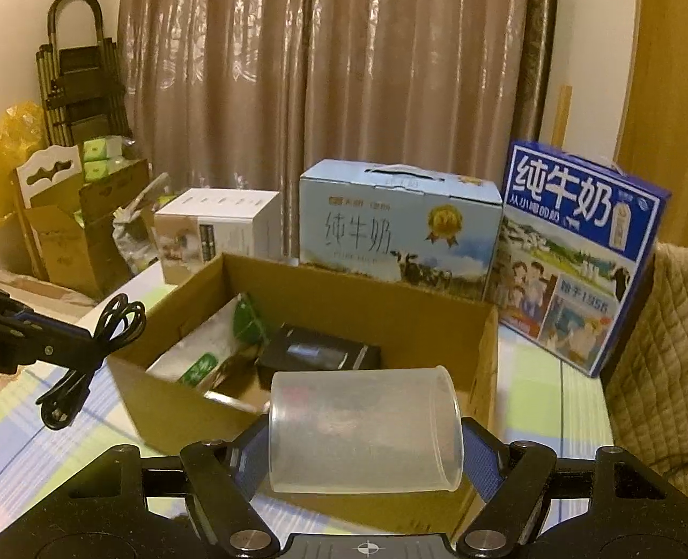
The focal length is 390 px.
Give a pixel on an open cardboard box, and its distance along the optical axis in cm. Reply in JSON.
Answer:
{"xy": [154, 392], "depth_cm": 30.6}

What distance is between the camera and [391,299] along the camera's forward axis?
441mm

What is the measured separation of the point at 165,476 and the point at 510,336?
57.7 centimetres

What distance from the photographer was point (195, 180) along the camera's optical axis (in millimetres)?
1708

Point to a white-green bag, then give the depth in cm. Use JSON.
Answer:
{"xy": [197, 365], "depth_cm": 40.3}

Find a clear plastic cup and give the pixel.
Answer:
(363, 430)

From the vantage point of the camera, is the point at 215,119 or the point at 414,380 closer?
the point at 414,380

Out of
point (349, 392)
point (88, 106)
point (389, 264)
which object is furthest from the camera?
point (88, 106)

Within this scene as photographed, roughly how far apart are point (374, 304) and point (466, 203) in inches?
7.23

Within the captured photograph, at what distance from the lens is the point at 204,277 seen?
45.8cm

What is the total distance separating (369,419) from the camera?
4.96 inches

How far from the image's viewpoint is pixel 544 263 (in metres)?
0.514

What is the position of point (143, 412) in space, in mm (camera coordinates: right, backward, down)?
(-194, -336, 121)

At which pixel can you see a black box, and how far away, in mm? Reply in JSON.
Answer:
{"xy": [320, 357], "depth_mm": 450}

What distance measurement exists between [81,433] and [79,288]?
3.235ft

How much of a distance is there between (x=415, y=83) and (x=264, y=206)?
38.48 inches

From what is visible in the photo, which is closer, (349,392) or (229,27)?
(349,392)

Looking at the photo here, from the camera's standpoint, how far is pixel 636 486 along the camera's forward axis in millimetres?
61

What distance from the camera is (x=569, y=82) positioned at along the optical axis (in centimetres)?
76.6

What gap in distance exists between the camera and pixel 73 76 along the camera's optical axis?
1363 mm

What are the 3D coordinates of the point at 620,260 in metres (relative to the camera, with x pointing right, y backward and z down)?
(0.344, -0.419, -0.035)

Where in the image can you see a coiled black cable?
(101, 349)
